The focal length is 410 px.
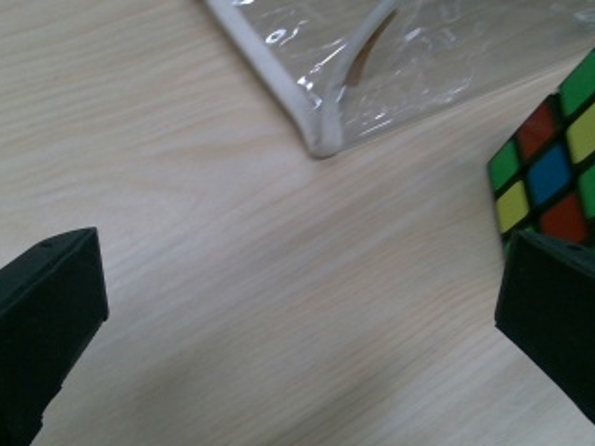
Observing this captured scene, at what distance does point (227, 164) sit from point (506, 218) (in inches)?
4.10

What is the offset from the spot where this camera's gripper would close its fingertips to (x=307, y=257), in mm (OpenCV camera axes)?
(3, 4, 26)

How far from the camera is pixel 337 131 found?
16.1 cm

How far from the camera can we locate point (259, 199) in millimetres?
148

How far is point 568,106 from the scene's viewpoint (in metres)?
0.131

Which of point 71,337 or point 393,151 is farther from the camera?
point 393,151

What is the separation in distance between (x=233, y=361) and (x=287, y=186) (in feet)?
0.217

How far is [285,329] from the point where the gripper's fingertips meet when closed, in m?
0.029

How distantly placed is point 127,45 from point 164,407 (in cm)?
15.6

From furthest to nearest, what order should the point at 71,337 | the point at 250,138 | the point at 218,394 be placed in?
the point at 250,138 → the point at 218,394 → the point at 71,337

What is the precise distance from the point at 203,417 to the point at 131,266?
52 millimetres

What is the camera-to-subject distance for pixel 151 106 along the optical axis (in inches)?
6.41

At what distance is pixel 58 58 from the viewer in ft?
0.556

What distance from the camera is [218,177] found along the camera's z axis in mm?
150

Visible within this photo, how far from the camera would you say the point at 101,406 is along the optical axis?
108 mm

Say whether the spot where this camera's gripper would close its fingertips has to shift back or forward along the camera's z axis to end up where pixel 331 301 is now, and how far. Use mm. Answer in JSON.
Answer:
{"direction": "forward", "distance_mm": 19}

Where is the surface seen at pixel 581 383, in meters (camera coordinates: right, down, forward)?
(0.048, 0.028, 0.073)

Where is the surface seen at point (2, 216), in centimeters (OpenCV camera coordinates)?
(-10.1, -0.2, 13.0)

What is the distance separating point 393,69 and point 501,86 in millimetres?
52

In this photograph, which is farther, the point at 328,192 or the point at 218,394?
the point at 328,192

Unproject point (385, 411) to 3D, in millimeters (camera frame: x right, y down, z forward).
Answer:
(25, 55, 119)

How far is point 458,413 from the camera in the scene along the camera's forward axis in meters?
0.122

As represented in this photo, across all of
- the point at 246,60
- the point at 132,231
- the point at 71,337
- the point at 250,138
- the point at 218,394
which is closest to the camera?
the point at 71,337

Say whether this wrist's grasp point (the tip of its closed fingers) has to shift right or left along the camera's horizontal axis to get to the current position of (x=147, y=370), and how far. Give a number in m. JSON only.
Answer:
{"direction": "left", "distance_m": 0.044}

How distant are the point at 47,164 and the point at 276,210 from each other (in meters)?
0.087

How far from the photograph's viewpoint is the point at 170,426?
108mm

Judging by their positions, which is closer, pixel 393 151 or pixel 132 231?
pixel 132 231
